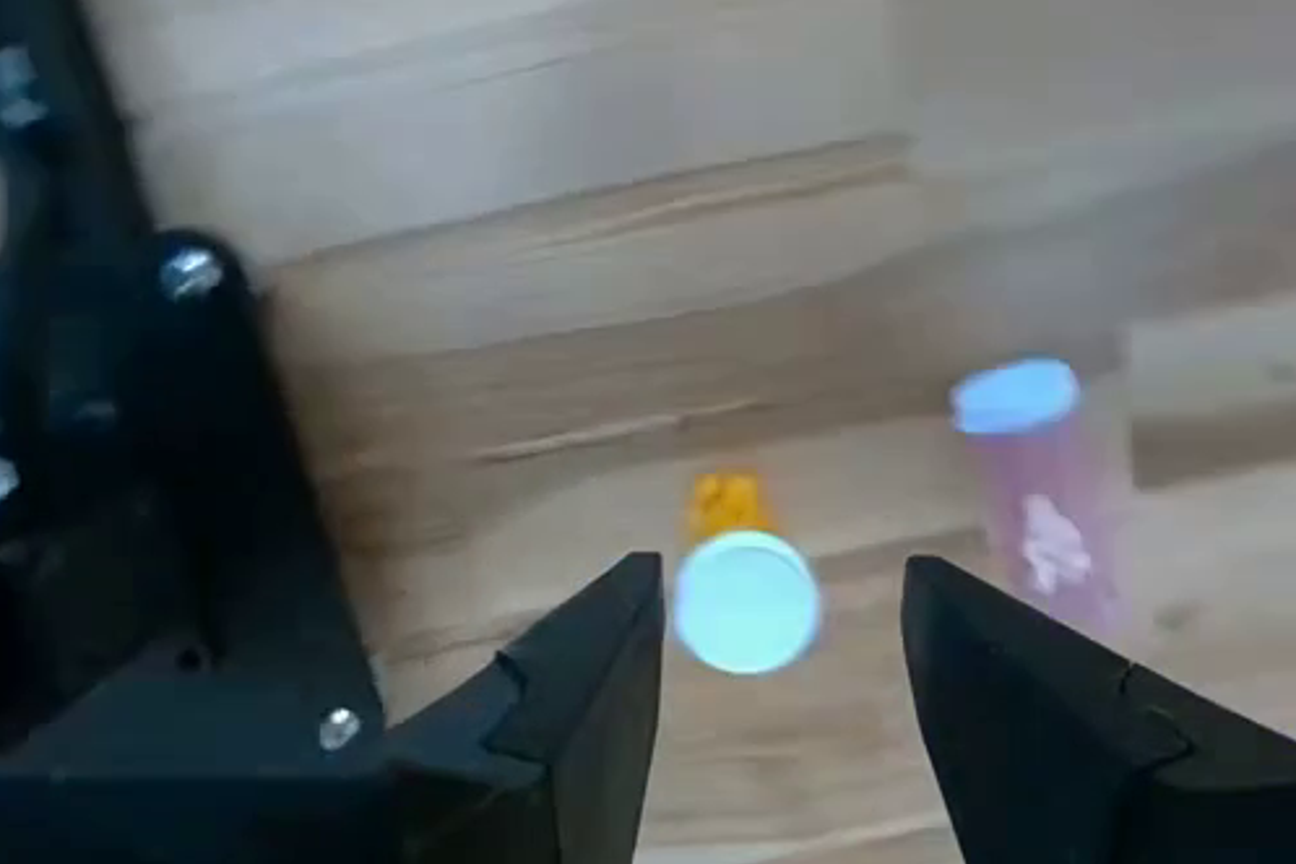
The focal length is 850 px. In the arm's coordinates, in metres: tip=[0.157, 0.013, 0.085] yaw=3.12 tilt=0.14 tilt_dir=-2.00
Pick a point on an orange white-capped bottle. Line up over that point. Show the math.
Orange white-capped bottle: pixel (737, 579)
Where the gripper would land: (741, 439)
Offset right in the picture ≈ -0.005 m
Offset up in the picture ≈ -0.014 m
Picture right, in the arm's axes = (cos(yaw), sin(yaw)) = (cos(3.12), sin(3.12)) = (-1.000, 0.022)
Picture up, in the arm's axes = (-sin(yaw), cos(yaw)) = (-0.022, -1.000)
Move = offset right × picture right + offset up × picture up = -0.005 × (-1.000, 0.022) + (-0.014) × (-0.022, -1.000) = (0.005, 0.014) m
Goal = tip + move = (0.157, 0.013) + (0.005, 0.014) = (0.162, 0.027) m
Distance to move = √(0.005² + 0.014²) = 0.015 m
Already lined up (within 0.02 m)? 0.015 < 0.02, so yes
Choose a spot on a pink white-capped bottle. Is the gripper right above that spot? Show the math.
Pink white-capped bottle: pixel (1037, 482)
Where the gripper would land: (741, 439)
Offset right in the picture ≈ 0.076 m
Offset up in the picture ≈ -0.012 m
Picture right, in the arm's axes = (cos(yaw), sin(yaw)) = (cos(3.12), sin(3.12)) = (-1.000, 0.022)
Picture up, in the arm's axes = (-sin(yaw), cos(yaw)) = (-0.022, -1.000)
Move = offset right × picture right + offset up × picture up = 0.076 × (-1.000, 0.022) + (-0.012) × (-0.022, -1.000) = (-0.076, 0.014) m
Goal = tip + move = (0.157, 0.013) + (-0.076, 0.014) = (0.081, 0.027) m
Distance to move = √((-0.076)² + 0.014²) = 0.077 m
Lined up (within 0.02 m)? 0.077 ≥ 0.02, so no
